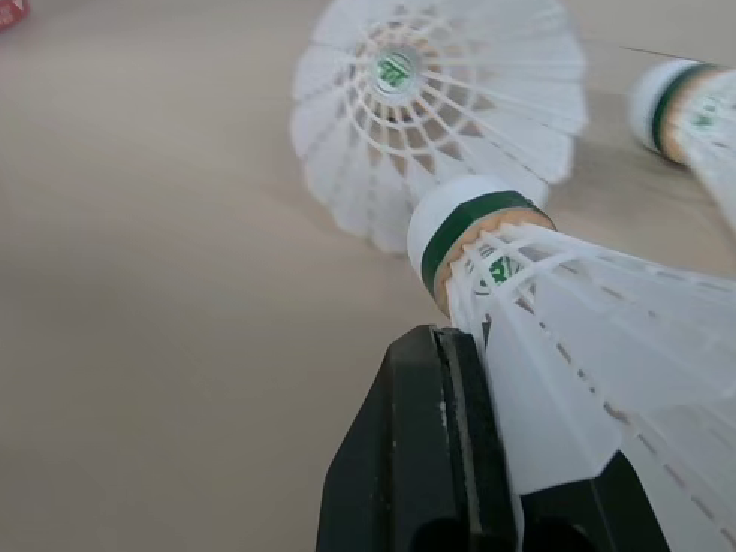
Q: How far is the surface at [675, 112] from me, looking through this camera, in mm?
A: Close to 156mm.
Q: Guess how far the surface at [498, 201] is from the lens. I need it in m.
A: I'd estimate 0.110m.
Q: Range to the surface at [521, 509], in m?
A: 0.058m.
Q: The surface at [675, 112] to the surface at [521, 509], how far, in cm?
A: 13.8cm or so.
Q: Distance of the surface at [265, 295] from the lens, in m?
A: Depth: 0.144m.
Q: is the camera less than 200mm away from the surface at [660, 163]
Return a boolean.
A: true
